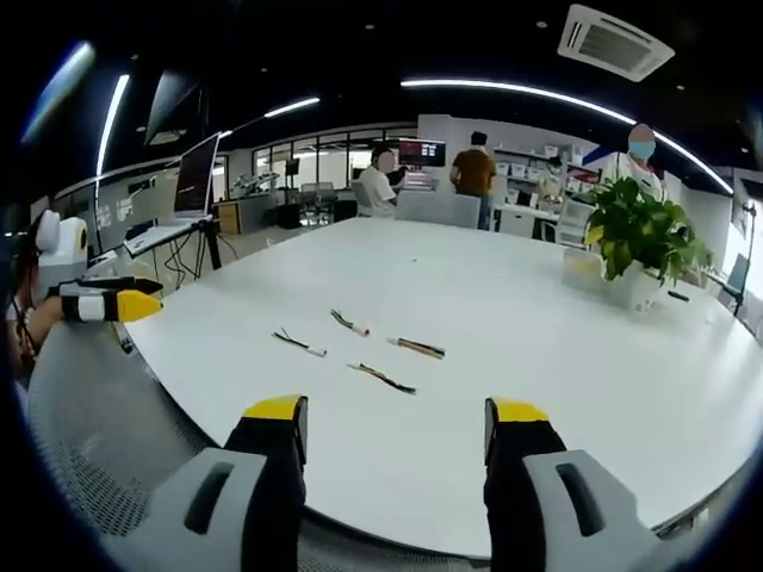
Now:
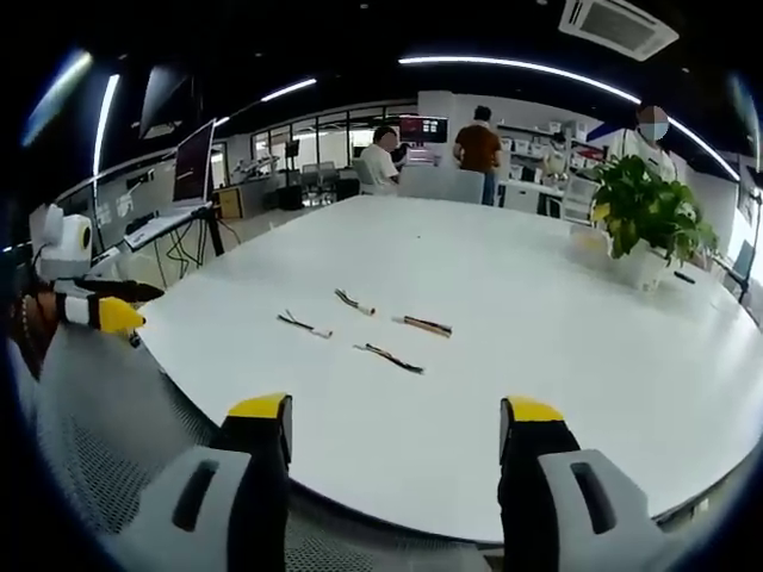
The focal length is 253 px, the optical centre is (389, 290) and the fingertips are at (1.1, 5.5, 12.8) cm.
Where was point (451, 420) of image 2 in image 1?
[441, 438]
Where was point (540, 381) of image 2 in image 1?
[531, 395]
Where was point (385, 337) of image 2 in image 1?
[379, 358]
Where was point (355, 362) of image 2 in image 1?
[349, 382]
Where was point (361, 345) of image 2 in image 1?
[354, 365]
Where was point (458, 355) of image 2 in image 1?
[450, 376]
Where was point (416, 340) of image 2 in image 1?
[409, 361]
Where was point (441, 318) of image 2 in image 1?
[434, 342]
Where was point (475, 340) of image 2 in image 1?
[467, 361]
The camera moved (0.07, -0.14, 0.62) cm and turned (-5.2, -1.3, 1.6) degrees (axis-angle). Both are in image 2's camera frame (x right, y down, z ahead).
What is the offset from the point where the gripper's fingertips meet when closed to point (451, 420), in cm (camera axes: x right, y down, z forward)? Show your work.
Match in image 1: (441, 438)
Lens distortion: too large to triangulate
Depth ~ 20.9 cm
Right of the camera ~ 5.7 cm
Down from the camera ~ 12.1 cm
From the fingertips = (right, down, depth) - fingertips = (5.7, 12.1, 20.9) - (1.1, 5.5, 12.8) = (4.6, 6.6, 8.1) cm
Between the fingers? no
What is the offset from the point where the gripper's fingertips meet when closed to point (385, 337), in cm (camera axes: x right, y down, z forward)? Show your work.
Match in image 1: (379, 358)
Lens distortion: small
With the camera's turn undone = (379, 358) rotated by (5.2, 1.3, -1.6) degrees = (386, 334)
Parallax in y = 334 - 337 = -3 px, too small to triangulate
Depth ~ 31.4 cm
Right of the camera = (x - centre x) * depth / focal length = (385 - 389) * 31.4 / 253 = -0.5 cm
Down from the camera = (y - centre y) * depth / focal length = (337 - 290) * 31.4 / 253 = 5.8 cm
From the fingertips = (right, down, depth) - fingertips = (-0.5, 5.8, 31.4) - (1.1, 5.5, 12.8) = (-1.6, 0.3, 18.6) cm
Between the fingers? no
